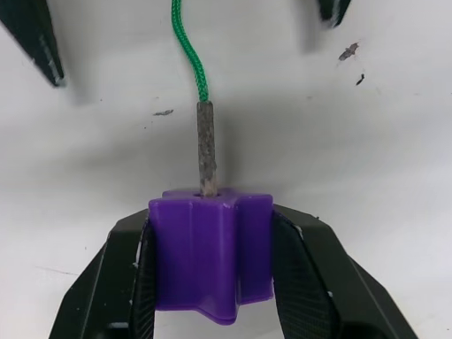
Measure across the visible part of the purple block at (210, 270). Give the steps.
True size: about 2.9 cm
Edge pixels: (210, 198), (210, 319)
Apparent size = 319 - 198 = 121 px
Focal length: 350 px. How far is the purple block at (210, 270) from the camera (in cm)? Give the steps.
Distance from the camera = focal length * true size / apparent size = 350 * 2.9 / 121 = 8.4 cm
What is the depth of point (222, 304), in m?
0.08
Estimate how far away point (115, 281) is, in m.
0.07
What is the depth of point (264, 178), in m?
0.11
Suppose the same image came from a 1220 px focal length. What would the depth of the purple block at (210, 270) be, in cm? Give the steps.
Distance from the camera = focal length * true size / apparent size = 1220 * 2.9 / 121 = 29.2 cm
